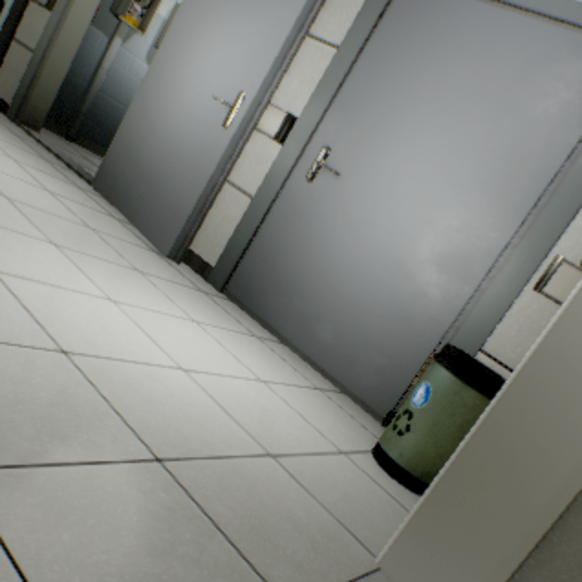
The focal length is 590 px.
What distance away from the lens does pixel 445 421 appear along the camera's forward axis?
7.36ft

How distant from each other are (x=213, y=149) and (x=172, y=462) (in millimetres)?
2508

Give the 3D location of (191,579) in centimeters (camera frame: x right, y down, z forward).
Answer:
(-20, 57, 109)

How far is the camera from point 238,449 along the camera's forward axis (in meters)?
1.76

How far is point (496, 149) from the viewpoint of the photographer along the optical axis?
9.80 feet

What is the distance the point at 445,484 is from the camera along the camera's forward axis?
151cm

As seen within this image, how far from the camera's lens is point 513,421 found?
145 centimetres

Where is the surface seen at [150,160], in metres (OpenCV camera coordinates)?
(-0.92, -0.83, 4.08)

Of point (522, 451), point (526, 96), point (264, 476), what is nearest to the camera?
point (522, 451)

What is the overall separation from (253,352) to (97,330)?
100cm

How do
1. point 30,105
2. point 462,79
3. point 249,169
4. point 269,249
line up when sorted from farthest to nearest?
point 30,105, point 249,169, point 269,249, point 462,79

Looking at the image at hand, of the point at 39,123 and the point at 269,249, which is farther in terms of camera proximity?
the point at 39,123

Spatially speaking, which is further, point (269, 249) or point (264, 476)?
point (269, 249)

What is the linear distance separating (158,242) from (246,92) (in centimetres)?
103

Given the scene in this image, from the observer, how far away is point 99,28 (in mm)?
6319

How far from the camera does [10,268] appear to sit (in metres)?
2.13

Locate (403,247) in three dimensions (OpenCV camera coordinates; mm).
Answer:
(600, -204, 3141)

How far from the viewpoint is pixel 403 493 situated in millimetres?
2214

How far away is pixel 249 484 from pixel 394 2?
295 centimetres

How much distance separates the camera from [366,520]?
1789 millimetres

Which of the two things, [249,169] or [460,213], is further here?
[249,169]

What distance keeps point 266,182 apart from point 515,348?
1829 mm

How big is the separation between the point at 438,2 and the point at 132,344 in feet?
8.28
